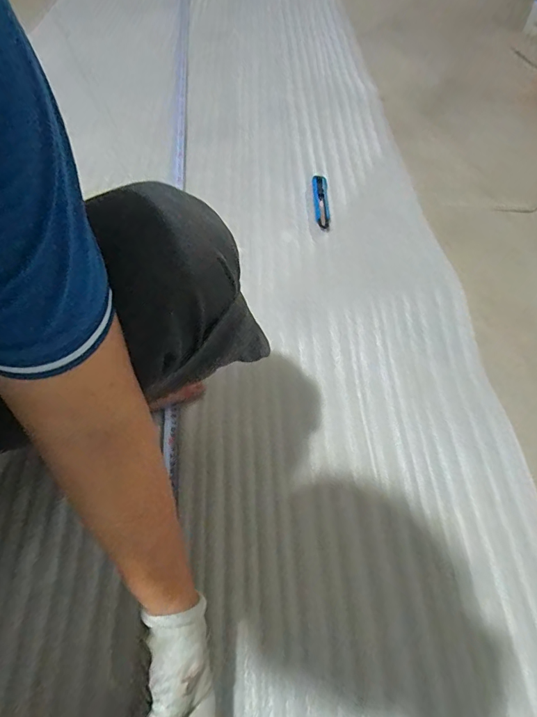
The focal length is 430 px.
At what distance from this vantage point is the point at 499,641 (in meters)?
0.444

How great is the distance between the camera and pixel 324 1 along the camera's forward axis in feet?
5.104

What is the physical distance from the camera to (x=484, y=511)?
51.6 cm

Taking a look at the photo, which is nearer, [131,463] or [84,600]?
[131,463]

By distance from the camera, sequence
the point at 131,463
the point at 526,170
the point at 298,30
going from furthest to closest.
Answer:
1. the point at 298,30
2. the point at 526,170
3. the point at 131,463

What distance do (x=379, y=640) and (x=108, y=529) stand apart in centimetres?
31.8

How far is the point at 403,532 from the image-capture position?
1.660ft

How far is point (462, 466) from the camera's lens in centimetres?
54.9

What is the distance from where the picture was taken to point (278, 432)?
22.68 inches

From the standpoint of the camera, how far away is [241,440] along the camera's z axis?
574mm

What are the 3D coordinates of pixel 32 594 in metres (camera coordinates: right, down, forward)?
(-0.262, 0.262, 0.475)

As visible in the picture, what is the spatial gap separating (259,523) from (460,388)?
1.107 ft

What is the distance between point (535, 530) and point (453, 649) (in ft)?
0.557

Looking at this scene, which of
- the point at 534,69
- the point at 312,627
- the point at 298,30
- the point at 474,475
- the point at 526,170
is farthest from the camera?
the point at 298,30

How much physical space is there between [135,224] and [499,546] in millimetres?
513

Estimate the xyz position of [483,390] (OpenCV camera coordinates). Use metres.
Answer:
(0.304, 0.045, 0.607)

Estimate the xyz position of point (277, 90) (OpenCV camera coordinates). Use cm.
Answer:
(2.4, -74.5, 119.3)

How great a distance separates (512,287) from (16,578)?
0.842 metres

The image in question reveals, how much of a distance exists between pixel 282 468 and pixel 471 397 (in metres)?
0.283

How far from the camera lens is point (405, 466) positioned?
55.4cm

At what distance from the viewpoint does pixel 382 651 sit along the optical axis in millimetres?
446

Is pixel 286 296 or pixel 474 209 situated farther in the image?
pixel 474 209
